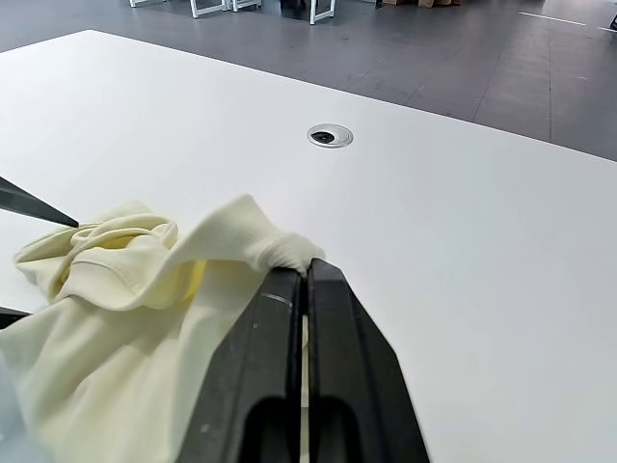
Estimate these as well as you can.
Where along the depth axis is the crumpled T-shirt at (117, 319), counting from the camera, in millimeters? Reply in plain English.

The depth of the crumpled T-shirt at (117, 319) is 149 millimeters.

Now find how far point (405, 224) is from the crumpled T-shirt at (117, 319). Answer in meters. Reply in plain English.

The crumpled T-shirt at (117, 319) and point (405, 224) are 0.22 meters apart.

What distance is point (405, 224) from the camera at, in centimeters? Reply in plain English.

Point (405, 224) appears at a camera distance of 26 centimeters.

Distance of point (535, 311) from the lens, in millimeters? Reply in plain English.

The depth of point (535, 311) is 206 millimeters.

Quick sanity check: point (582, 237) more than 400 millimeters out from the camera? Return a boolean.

false

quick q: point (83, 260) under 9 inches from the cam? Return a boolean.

true

